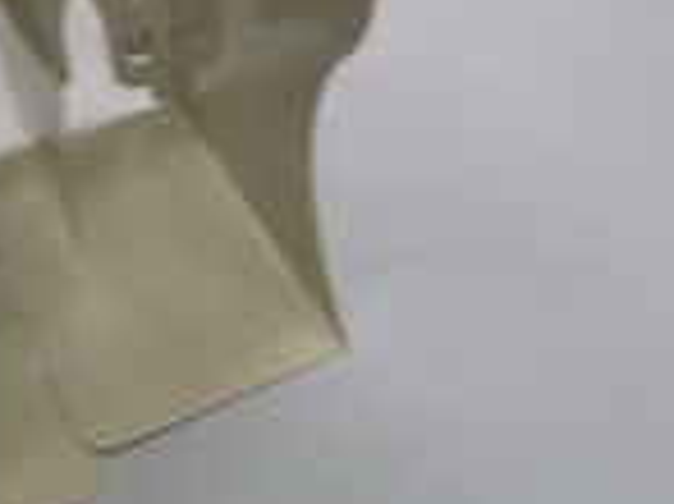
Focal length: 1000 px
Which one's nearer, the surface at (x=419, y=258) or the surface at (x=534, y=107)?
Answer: The surface at (x=419, y=258).
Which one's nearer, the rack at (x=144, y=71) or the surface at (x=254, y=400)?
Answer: The surface at (x=254, y=400).
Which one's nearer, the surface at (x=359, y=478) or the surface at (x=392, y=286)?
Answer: The surface at (x=359, y=478).
